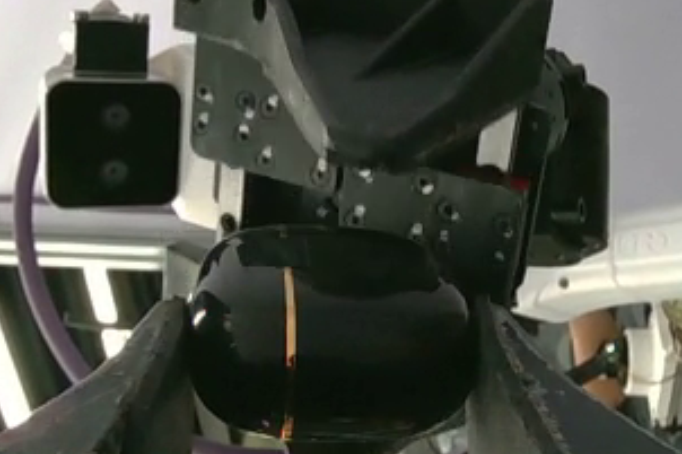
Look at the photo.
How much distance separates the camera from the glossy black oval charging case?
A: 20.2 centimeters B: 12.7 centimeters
B
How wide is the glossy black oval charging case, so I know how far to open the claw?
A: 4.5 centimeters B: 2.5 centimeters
A
